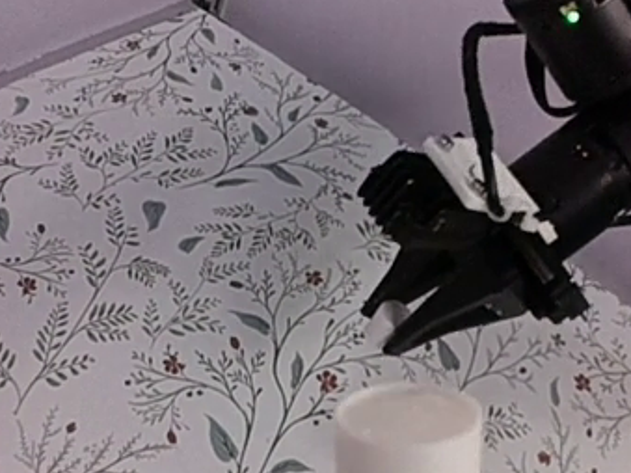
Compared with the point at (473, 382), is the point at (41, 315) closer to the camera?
yep

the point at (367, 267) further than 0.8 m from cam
nope

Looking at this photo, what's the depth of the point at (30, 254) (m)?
0.417

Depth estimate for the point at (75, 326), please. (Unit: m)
0.394

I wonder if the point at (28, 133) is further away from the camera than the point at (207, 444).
yep

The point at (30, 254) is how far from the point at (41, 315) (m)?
0.051

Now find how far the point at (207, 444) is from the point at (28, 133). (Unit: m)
0.298

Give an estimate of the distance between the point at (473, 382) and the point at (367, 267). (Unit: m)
0.127

